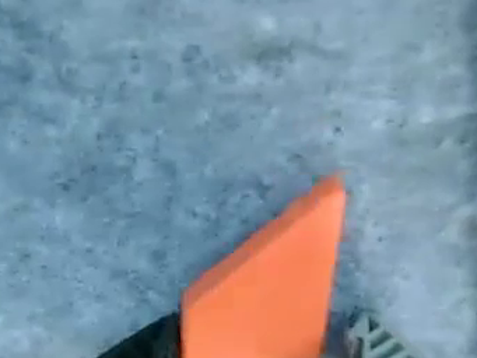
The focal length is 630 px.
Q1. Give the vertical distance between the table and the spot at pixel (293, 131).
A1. Its height is 0.0 inches.

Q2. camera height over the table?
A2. The camera is at 3.9 inches.

